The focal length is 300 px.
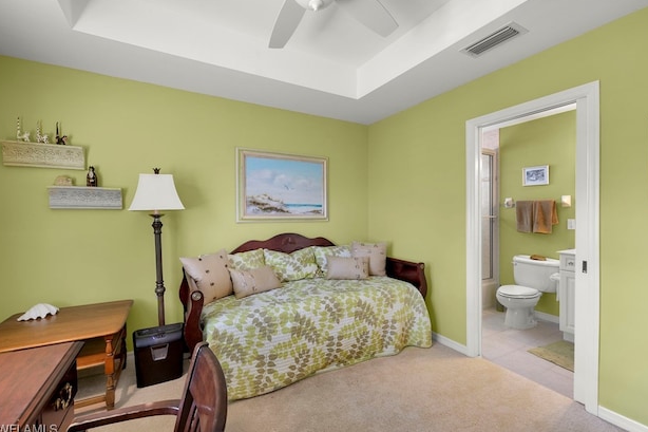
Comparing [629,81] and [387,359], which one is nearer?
[629,81]

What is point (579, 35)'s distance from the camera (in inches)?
80.6

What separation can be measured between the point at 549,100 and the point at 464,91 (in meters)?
0.76

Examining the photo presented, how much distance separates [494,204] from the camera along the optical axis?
4.22 m

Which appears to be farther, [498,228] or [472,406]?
[498,228]

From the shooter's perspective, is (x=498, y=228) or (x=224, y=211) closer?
(x=224, y=211)

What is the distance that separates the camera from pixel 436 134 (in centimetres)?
310

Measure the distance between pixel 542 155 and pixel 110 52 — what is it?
458cm

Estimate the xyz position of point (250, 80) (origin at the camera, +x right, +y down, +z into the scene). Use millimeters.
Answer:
(-653, -1201, 2700)

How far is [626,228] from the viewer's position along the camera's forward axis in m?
1.85

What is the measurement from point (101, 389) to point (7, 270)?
114 centimetres

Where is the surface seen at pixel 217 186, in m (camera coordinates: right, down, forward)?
(-1.08, -0.30, 3.08)

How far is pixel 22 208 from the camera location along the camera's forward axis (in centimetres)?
232

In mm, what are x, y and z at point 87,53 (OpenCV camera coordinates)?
(-1758, -1205, 2247)

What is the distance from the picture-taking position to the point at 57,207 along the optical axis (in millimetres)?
2397

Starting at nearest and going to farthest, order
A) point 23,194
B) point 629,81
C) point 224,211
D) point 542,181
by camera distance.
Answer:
point 629,81
point 23,194
point 224,211
point 542,181

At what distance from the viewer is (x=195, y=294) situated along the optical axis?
7.24ft

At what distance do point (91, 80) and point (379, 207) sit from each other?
3.15 meters

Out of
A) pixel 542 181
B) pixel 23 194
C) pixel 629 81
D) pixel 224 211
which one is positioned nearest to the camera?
pixel 629 81

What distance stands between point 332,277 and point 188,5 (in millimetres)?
2583

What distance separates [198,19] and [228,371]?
261 cm

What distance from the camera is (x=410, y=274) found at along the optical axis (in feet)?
10.4

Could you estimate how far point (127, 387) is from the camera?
229cm
